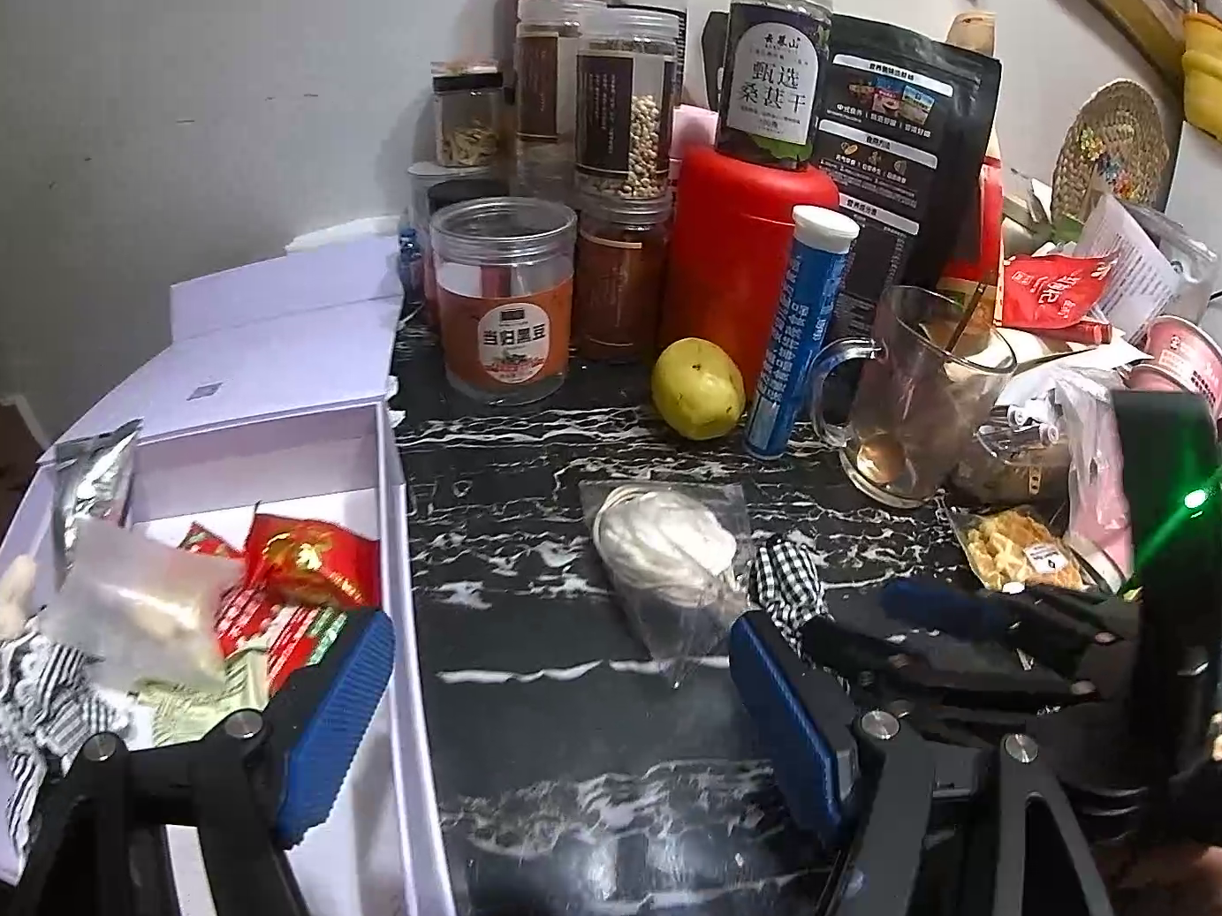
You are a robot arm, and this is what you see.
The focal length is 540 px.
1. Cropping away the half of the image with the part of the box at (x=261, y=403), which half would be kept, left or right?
right
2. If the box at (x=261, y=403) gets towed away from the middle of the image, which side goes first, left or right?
left
